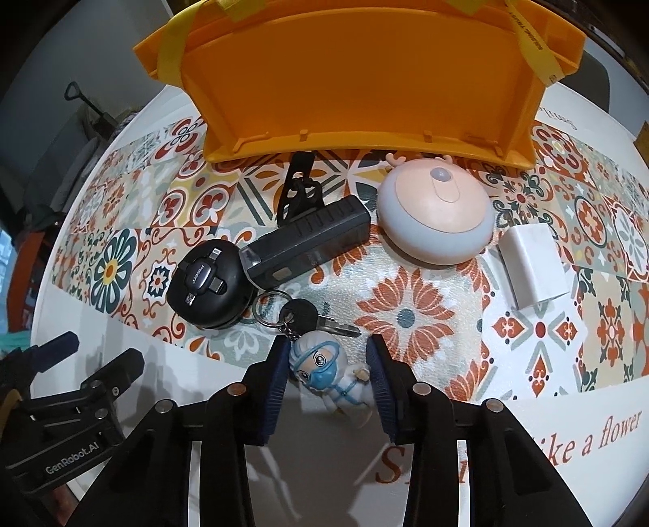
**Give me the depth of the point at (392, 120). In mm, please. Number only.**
151

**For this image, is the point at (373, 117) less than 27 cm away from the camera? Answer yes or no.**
yes

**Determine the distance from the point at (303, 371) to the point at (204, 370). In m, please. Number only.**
0.075

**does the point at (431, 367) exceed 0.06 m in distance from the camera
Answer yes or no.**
yes

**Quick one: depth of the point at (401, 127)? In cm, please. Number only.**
15.5

